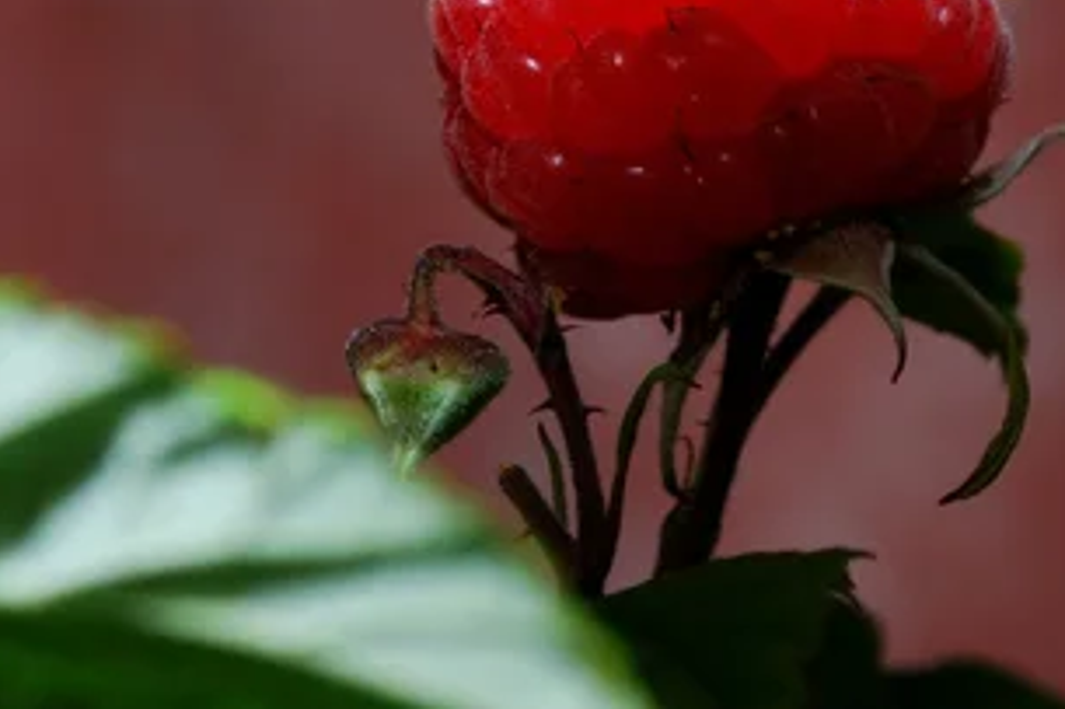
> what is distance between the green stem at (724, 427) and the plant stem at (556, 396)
0.006 m
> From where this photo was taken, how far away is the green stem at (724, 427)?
0.111 m
